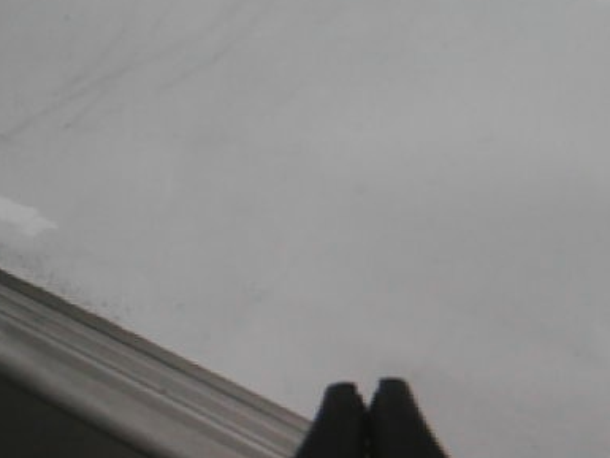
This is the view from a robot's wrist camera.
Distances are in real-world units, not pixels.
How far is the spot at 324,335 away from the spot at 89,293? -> 5.8 centimetres.
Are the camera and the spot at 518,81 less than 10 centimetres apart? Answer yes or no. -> No.
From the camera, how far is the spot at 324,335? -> 17.2 centimetres.
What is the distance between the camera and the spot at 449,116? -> 17.9 centimetres.
